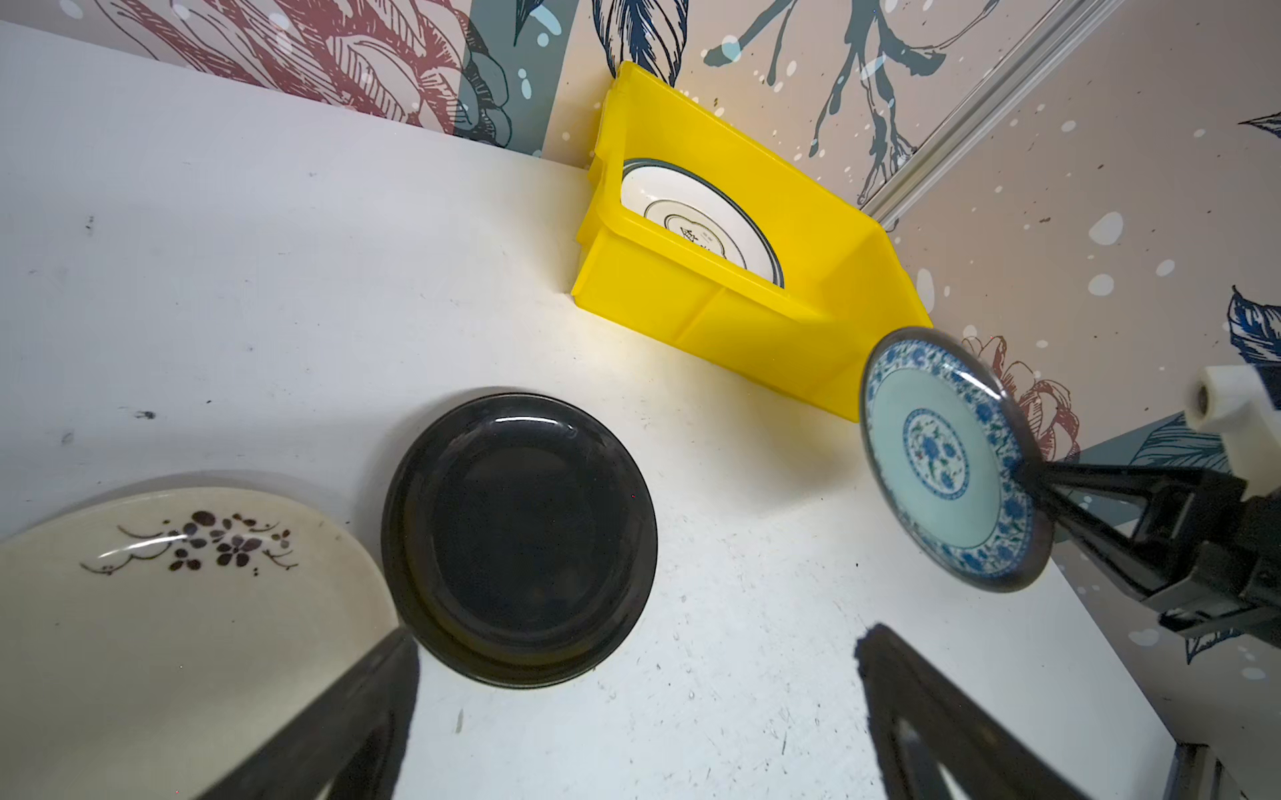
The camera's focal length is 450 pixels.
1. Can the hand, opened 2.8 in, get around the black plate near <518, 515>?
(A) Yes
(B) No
(B)
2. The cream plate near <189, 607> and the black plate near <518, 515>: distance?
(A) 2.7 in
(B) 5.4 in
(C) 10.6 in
(B)
